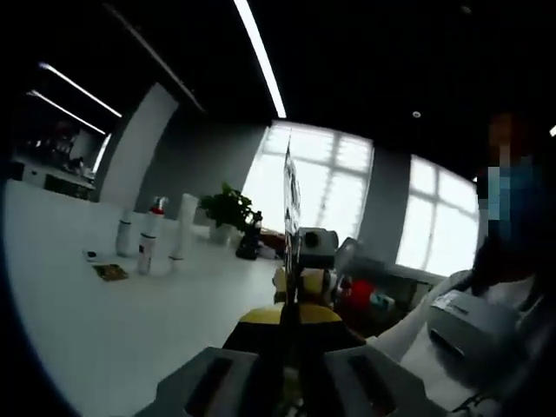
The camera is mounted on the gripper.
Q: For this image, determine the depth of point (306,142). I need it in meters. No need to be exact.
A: 2.5 meters
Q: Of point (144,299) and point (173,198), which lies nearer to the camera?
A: point (144,299)
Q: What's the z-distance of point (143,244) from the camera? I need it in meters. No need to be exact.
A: 0.3 meters
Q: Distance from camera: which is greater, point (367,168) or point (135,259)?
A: point (367,168)
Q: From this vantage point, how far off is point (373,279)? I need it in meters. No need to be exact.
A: 1.9 meters
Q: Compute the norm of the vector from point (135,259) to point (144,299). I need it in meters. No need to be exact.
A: 0.2 meters
